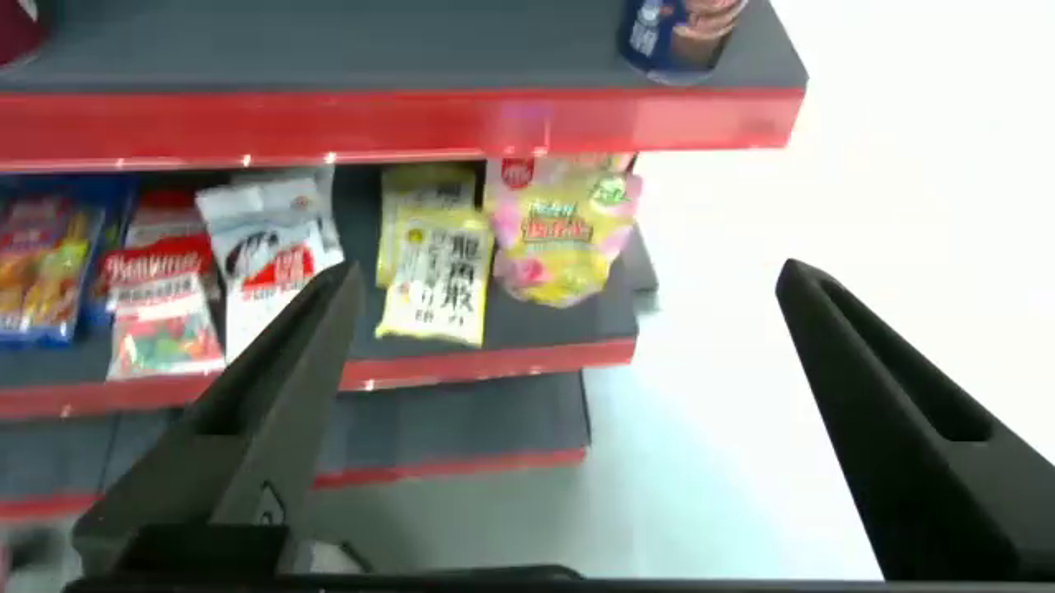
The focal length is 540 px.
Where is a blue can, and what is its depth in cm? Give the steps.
Pixel: (676, 32)
Edges: (618, 42), (722, 42)
Apparent size = 722 - 618 = 104 px
Physical size ~ 5.7 cm
Distance = focal length * physical size / apparent size = 540 * 5.7 / 104 = 29.6 cm
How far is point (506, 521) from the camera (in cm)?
105.4
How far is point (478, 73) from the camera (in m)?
0.305
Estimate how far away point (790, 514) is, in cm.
108.7
